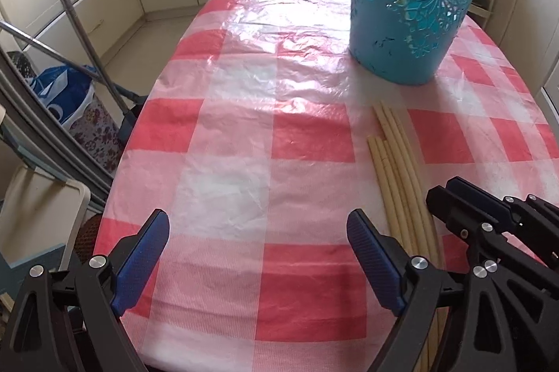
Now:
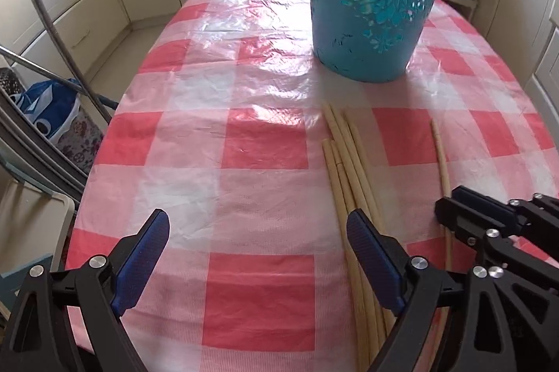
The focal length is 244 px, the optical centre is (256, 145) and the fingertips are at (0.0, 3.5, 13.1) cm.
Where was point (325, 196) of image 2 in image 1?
[373, 189]
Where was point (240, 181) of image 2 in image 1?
[291, 172]
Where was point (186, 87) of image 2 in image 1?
[226, 76]
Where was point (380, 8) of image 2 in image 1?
[422, 16]
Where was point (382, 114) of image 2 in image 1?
[416, 115]
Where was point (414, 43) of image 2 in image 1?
[445, 51]
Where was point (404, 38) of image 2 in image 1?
[439, 46]
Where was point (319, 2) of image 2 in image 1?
[363, 4]
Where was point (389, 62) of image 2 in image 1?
[423, 67]
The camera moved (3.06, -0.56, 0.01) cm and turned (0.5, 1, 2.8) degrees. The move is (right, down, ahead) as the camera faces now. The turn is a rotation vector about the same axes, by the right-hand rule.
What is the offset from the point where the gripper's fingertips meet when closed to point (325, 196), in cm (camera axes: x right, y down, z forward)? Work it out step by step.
Same point in image 1: (373, 189)
Lens distortion: too large to triangulate
Depth by eye ≈ 14.1 cm
Right of the camera ≈ 4.2 cm
Down from the camera ≈ 3.1 cm
From the fingertips = (right, down, depth) - fingertips = (4.2, 3.1, 14.1) - (0.0, 3.5, 13.1) = (4.2, -0.4, 1.0) cm
Between the fingers? maybe
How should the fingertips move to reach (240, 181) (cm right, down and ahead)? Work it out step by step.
Same point in image 1: (291, 172)
Lens distortion: small
With the camera's turn undone = (291, 172) rotated by (-0.5, -1, -2.8) degrees = (288, 172)
Disparity in x = 288 - 240 = 48 px
Pixels from centre = 288 - 256 = 32 px
Depth = (focal length × move right - pixels from centre × move ahead) / disparity = (244 × 3.06 - 32 × 0.01) / 48 = (746.64 - 0.32) / 48 = 746.32 / 48 = 15.5 cm
Right of the camera = (x - centre x) × depth / focal length = (240 - 256) × 15.5 / 244 = -1.0 cm
Down from the camera = (y - centre y) × depth / focal length = (181 - 145) × 15.5 / 244 = 2.3 cm
From the fingertips = (right, down, depth) - fingertips = (-1.0, 2.3, 15.5) - (0.0, 3.5, 13.1) = (-1.0, -1.2, 2.4) cm
Between the fingers? no
